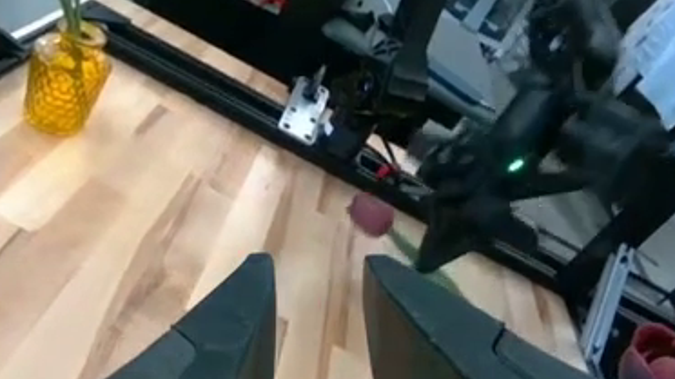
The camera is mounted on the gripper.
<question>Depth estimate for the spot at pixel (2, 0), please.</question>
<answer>2.361 meters</answer>
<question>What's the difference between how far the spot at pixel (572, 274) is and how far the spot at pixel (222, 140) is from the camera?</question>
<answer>0.128 meters</answer>
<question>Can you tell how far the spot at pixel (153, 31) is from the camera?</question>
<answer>0.806 meters</answer>
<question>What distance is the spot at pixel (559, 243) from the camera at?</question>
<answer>0.894 meters</answer>
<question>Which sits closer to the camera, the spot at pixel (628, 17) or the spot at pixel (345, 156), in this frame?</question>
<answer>The spot at pixel (345, 156)</answer>
